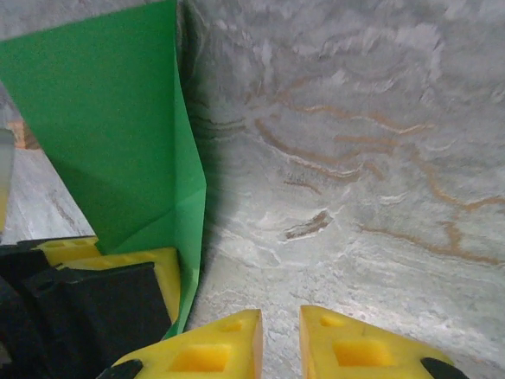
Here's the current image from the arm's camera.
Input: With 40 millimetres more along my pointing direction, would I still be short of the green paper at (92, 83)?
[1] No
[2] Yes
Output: 2
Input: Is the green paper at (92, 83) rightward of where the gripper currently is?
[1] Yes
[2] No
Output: 2
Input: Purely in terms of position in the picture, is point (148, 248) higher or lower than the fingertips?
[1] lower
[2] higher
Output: 2
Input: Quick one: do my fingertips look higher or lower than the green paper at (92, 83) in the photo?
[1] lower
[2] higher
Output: 1
